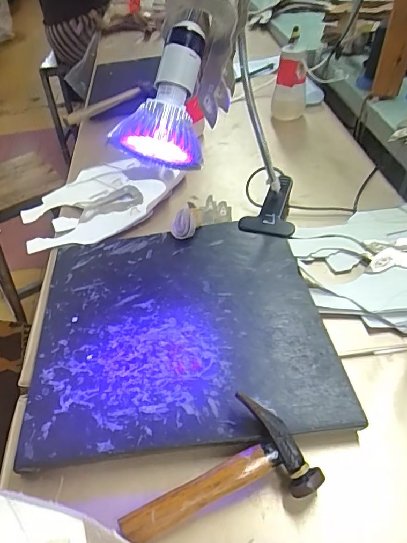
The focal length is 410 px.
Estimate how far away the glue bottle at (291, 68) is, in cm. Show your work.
Opposite edges: (294, 26), (286, 121)
True span ≈ 18.1 cm
Span in pixels = √((294 - 286)² + (121 - 26)²) = 95 px
Distance = focal length · true span / span in pixels = 410 · 18.1 / 95 = 78.1 cm
